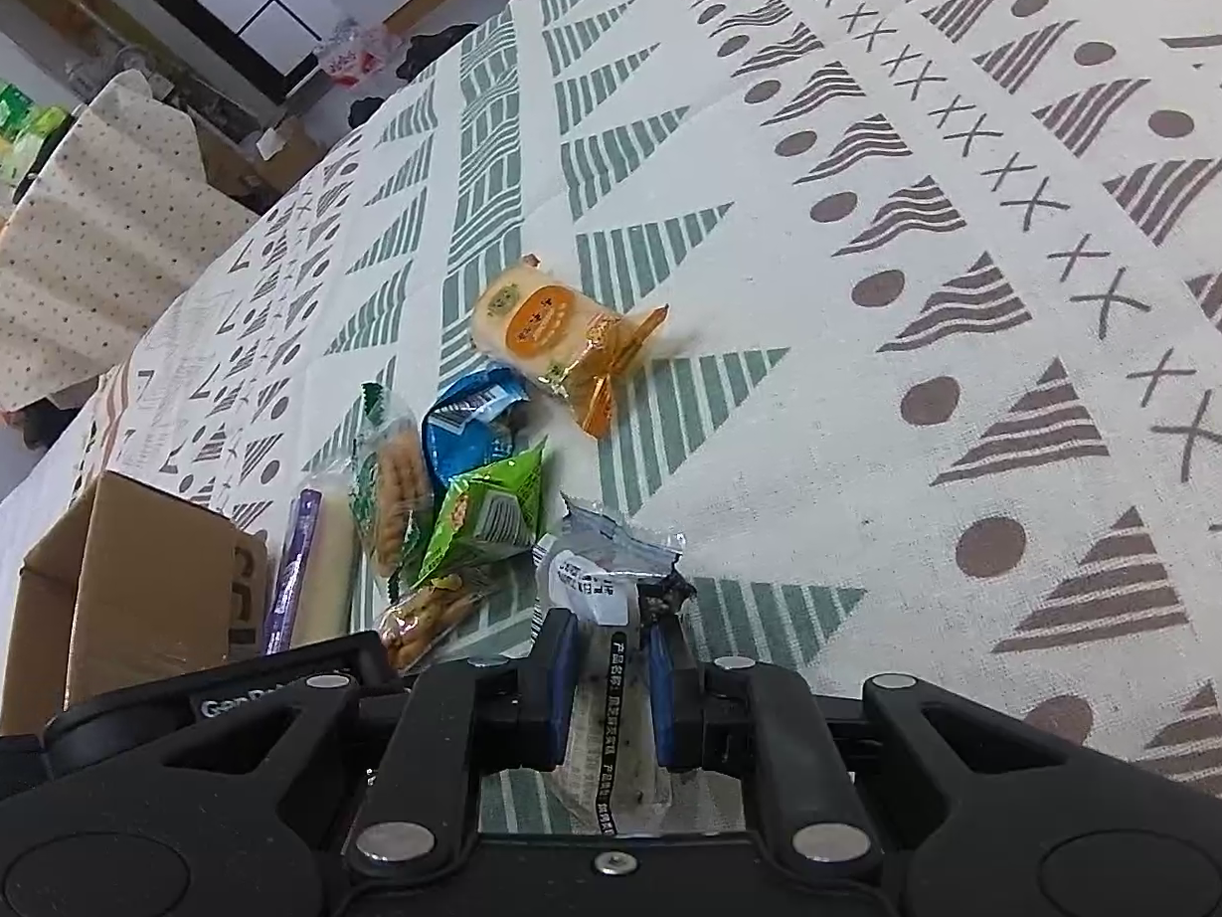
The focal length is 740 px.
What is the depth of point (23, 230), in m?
0.717
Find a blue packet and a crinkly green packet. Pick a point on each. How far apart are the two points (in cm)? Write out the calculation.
Blue packet: at (470, 420), depth ≈ 26.2 cm
Crinkly green packet: at (486, 518), depth ≈ 22.5 cm
Difference across the image ≈ 3.4 cm
Depth difference = 26.2 − 22.5 = 3.7 cm
Straight-line distance = √(difference across the image² + depth difference²) = √(3.4² + 3.7²) = 5.0 cm
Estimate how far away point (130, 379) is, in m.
0.722
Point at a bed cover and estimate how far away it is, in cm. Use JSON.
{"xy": [983, 128], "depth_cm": 21.7}
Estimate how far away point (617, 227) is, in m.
0.307
